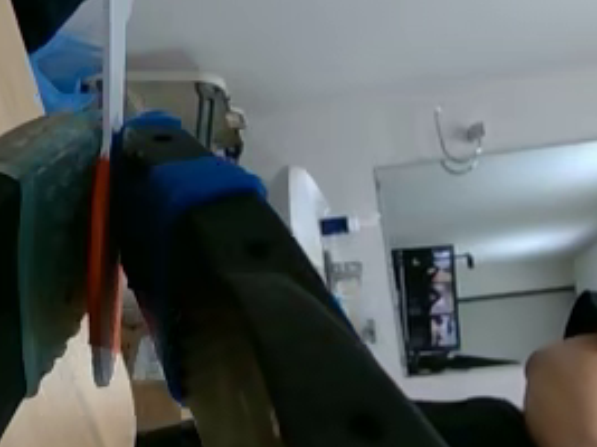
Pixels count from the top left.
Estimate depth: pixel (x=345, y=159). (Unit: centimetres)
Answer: 252.9 cm
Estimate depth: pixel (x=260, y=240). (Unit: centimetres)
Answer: 9.2 cm
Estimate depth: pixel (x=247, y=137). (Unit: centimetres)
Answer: 257.1 cm
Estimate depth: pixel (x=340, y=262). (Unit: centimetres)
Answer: 253.8 cm
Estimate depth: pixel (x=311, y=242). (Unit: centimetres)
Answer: 237.9 cm
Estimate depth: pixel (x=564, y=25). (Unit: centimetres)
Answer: 212.0 cm
